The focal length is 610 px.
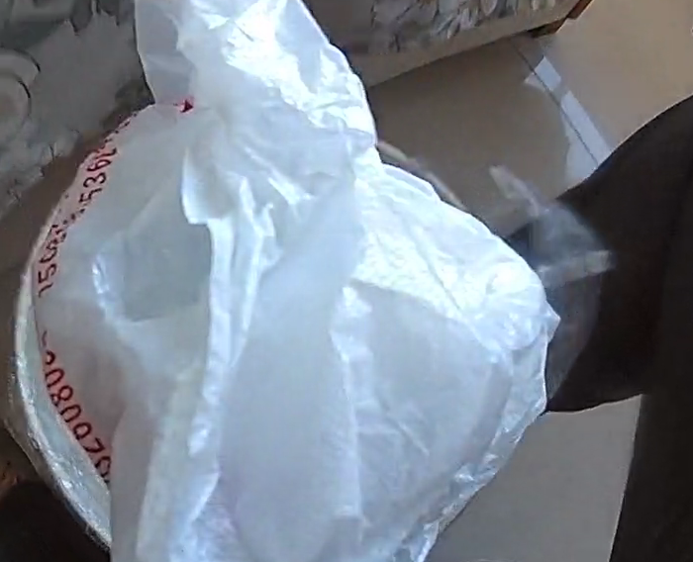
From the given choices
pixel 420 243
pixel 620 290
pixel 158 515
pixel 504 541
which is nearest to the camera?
pixel 158 515

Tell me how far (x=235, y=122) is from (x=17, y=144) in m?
0.175

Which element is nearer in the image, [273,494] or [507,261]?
[273,494]

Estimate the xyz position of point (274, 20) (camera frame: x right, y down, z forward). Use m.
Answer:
(-0.010, -0.045, 0.096)

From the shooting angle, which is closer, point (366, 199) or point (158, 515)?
point (158, 515)

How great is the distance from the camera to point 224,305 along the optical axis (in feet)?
0.223

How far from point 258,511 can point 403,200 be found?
0.050 meters

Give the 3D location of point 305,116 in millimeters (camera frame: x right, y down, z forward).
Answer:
(-5, -24, 88)

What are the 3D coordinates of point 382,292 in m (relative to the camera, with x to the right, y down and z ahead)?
(0.004, 0.001, 0.074)

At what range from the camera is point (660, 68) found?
0.791m

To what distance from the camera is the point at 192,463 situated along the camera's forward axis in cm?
5.7

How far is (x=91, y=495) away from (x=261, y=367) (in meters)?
0.229

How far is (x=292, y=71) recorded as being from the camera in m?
0.092

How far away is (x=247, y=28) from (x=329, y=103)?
19 mm

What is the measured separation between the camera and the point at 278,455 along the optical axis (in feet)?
0.199

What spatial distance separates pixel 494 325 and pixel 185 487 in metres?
0.047

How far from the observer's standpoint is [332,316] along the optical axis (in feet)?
0.229

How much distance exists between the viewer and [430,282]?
80 millimetres

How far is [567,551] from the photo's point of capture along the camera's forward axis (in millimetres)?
610

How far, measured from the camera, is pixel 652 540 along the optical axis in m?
0.242

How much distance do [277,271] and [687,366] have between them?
247mm

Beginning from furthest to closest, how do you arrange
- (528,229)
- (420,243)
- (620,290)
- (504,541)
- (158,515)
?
(504,541)
(620,290)
(528,229)
(420,243)
(158,515)

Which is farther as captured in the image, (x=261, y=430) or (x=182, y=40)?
(x=182, y=40)
